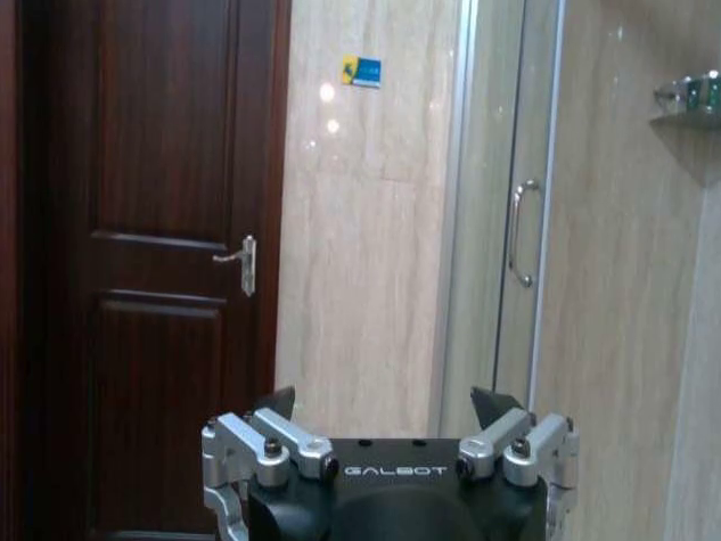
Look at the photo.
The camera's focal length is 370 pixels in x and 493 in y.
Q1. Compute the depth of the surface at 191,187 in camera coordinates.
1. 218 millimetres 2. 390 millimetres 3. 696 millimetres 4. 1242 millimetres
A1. 4. 1242 millimetres

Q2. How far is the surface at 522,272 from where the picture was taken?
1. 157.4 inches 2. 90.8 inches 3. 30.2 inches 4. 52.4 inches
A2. 3. 30.2 inches

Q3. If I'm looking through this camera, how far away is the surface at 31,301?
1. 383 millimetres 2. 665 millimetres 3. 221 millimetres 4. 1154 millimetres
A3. 4. 1154 millimetres

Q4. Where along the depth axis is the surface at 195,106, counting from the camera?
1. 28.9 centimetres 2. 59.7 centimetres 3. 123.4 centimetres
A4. 3. 123.4 centimetres

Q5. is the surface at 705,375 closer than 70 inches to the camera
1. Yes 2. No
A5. 1. Yes

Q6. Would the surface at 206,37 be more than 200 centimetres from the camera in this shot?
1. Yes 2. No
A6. 2. No

